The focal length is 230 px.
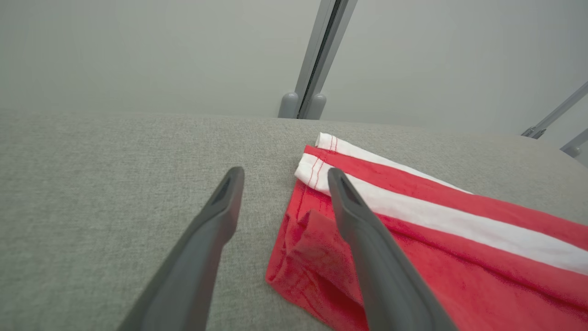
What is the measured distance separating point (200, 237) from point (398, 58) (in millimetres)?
567

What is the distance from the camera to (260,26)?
0.395 m

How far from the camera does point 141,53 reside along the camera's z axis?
380mm

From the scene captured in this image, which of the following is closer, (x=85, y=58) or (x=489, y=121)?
(x=85, y=58)

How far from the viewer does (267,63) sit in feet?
1.456

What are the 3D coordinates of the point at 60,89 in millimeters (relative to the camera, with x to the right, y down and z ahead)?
(-431, -128, 391)

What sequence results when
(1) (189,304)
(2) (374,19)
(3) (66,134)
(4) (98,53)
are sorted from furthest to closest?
(2) (374,19) > (4) (98,53) > (3) (66,134) > (1) (189,304)

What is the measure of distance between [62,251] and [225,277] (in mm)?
90

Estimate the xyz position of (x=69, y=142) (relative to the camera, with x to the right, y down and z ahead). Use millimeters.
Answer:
(-176, -13, 168)

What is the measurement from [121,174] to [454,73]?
70.4 centimetres

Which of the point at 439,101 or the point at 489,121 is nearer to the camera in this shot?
the point at 439,101

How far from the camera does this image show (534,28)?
1.649ft

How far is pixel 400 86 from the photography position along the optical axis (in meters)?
0.560

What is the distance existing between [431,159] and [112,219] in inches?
11.78

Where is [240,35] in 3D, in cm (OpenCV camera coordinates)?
(-9.6, -21.9, 39.6)

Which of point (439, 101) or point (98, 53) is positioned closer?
point (98, 53)

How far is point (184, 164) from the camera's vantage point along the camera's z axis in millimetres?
173

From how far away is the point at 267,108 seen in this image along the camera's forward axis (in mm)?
516

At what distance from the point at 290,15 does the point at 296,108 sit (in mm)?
190

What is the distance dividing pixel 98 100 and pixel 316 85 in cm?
43.8

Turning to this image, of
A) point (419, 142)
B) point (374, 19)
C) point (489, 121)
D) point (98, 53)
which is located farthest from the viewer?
point (489, 121)

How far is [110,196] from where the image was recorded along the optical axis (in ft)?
0.469

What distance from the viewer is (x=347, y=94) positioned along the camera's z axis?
0.552 m
